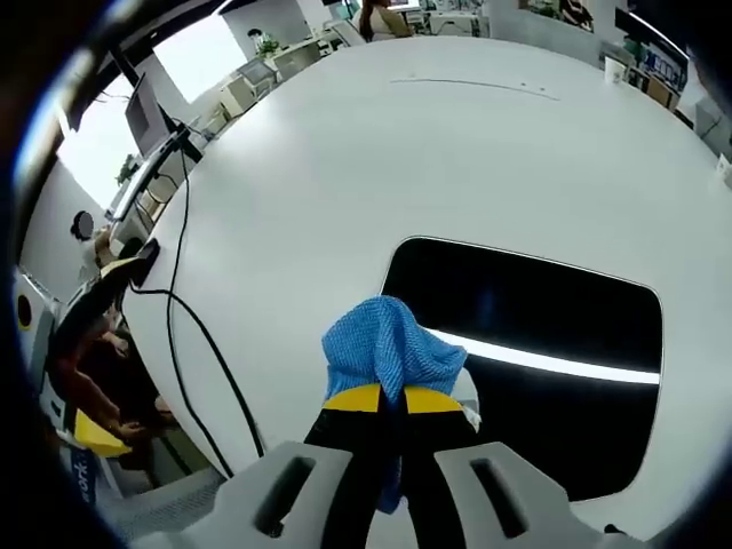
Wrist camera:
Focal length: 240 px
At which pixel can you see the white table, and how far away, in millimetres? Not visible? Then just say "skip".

(458, 149), 210 millimeters

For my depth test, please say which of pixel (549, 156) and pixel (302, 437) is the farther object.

pixel (549, 156)

